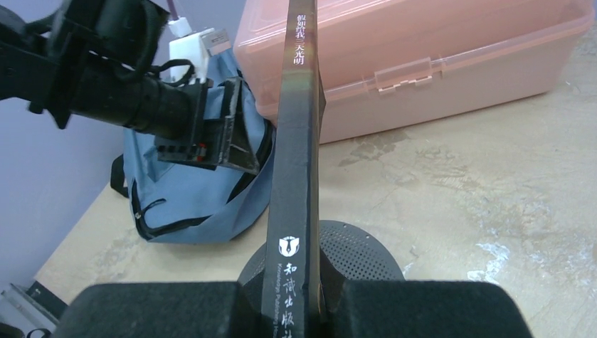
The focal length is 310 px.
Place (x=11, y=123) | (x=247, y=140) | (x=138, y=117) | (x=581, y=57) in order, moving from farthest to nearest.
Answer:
(x=11, y=123) > (x=581, y=57) > (x=247, y=140) > (x=138, y=117)

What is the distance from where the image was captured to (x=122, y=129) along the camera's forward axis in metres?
0.750

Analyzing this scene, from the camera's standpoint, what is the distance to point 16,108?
23.00 inches

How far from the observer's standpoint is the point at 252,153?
1.282 ft

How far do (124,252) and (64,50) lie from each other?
0.431 meters

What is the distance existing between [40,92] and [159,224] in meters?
0.278

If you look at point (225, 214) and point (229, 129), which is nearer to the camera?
point (229, 129)

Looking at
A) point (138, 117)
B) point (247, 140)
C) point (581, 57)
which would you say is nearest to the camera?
point (138, 117)

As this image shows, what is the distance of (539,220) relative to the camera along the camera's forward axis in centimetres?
34.2

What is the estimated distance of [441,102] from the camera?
0.433 meters

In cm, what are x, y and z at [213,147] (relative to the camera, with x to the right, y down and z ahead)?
(-9.2, -2.3, 33.7)

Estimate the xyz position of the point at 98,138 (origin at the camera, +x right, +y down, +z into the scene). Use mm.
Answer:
(-457, -70, 710)

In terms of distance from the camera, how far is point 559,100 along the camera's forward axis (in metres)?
0.415

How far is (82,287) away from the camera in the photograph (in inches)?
21.79

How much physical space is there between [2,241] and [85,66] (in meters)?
0.566

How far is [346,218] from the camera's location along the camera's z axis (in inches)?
17.13

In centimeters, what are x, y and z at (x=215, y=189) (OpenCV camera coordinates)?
(-13.1, 3.3, 48.8)

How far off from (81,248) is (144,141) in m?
0.250

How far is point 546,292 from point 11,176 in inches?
33.70

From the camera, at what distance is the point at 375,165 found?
1.536ft

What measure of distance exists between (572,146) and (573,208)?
8.8 cm

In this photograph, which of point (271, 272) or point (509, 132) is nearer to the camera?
point (271, 272)

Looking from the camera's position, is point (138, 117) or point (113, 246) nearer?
point (138, 117)
